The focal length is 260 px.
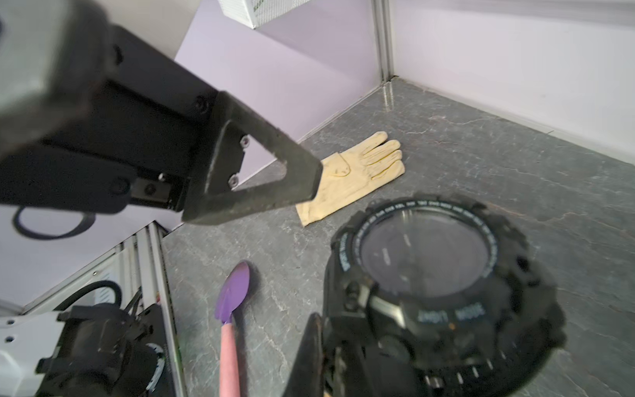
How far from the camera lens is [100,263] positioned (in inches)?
23.43

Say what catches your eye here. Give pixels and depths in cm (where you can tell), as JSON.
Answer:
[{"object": "glove", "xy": [353, 173], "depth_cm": 52.7}, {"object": "black watch", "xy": [425, 261]}]

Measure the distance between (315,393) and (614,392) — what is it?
0.376m

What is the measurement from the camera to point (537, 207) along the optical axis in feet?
1.267

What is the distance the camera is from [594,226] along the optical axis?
1.145 feet

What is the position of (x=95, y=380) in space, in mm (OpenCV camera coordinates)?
(-243, 186, 305)

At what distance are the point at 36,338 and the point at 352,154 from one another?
51.2 centimetres

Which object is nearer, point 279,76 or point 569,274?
point 569,274

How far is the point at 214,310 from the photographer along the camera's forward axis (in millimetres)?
440

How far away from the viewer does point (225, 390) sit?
34.1cm

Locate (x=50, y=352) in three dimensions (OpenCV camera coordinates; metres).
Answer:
(-0.276, 0.147, 0.287)

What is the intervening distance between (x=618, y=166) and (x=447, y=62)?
34.8 centimetres

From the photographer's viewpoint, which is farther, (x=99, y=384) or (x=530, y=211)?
(x=530, y=211)

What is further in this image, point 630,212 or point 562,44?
point 562,44

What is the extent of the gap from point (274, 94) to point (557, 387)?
2.068 ft

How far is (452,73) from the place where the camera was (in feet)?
1.882

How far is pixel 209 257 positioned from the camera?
51.7 cm

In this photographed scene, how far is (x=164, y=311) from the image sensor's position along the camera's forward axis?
0.469m
